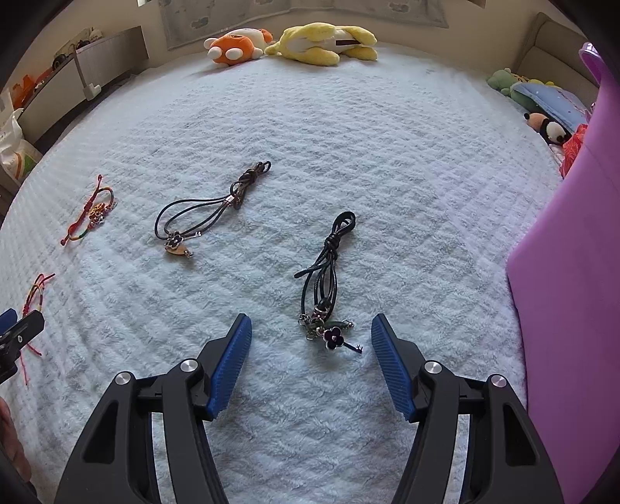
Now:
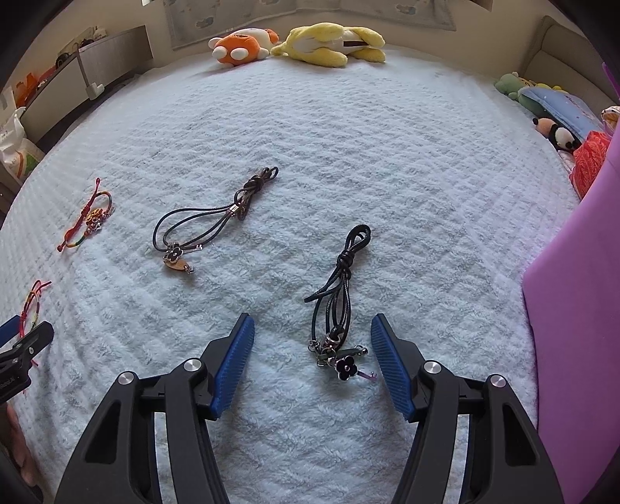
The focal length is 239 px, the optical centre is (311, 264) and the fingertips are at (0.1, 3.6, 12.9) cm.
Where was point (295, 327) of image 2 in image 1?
[286, 302]
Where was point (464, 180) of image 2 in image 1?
[449, 171]
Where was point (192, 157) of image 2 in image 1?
[190, 154]
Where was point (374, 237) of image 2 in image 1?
[359, 223]
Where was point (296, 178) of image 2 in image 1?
[287, 172]
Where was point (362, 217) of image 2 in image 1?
[349, 205]
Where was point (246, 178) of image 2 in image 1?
[241, 171]
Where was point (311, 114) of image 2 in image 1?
[303, 112]
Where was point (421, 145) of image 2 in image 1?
[407, 140]
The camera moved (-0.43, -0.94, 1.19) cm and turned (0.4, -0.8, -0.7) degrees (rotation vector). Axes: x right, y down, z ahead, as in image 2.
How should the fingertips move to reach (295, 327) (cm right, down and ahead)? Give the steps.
In image 1: (286, 302)
Lens distortion: small
Without the rotation = (286, 302) rotated by (-0.4, 0.8, 0.7) degrees = (289, 303)
Shift in y = 303 - 327 = -24 px
Pixels from centre = 303 - 264 = 39 px
Depth = (focal length · move down - pixels from centre · move ahead) / shift = (239 · (-0.94) - 39 · 1.19) / (-24) = (-224.66 - 46.41) / (-24) = -271.07 / (-24) = 11.3 cm
Right of the camera = (x - centre x) · depth / focal length = (295 - 311) · 11.3 / 239 = -0.8 cm
Down from the camera = (y - centre y) · depth / focal length = (327 - 264) · 11.3 / 239 = 3.0 cm
Offset = (right, down, depth) - fingertips = (-0.8, 3.0, 11.3) - (0.1, 3.6, 12.9) = (-0.9, -0.6, -1.6) cm
If I closed now, would that point be between the fingertips? yes
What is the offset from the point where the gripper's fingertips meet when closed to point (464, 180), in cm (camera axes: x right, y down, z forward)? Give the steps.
In image 1: (449, 171)
Lens distortion: too large to triangulate
Depth ≈ 18.1 cm
Right of the camera ≈ 14.3 cm
Down from the camera ≈ -8.0 cm
Offset = (right, down, depth) - fingertips = (14.3, -8.0, 18.1) - (0.1, 3.6, 12.9) = (14.2, -11.6, 5.2) cm
If I closed now, would that point be between the fingertips? no
